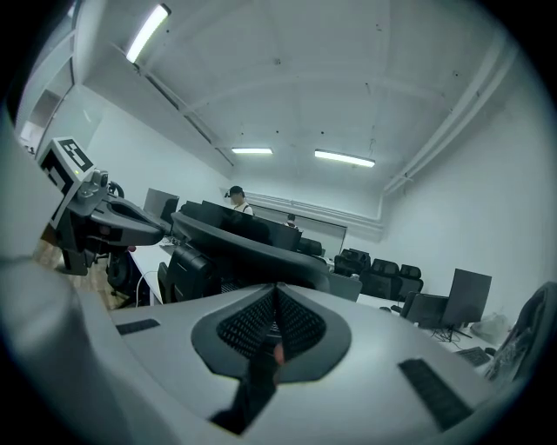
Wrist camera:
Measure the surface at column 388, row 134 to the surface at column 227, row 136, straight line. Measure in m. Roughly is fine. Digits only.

5.0

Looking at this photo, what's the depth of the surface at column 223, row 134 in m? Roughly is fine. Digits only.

4.2

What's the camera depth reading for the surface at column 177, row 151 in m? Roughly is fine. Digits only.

3.4

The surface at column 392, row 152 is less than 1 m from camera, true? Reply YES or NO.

NO

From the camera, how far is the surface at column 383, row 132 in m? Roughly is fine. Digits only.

2.2

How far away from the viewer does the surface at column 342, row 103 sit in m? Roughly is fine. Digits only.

2.0

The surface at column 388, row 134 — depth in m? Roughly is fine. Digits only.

2.2

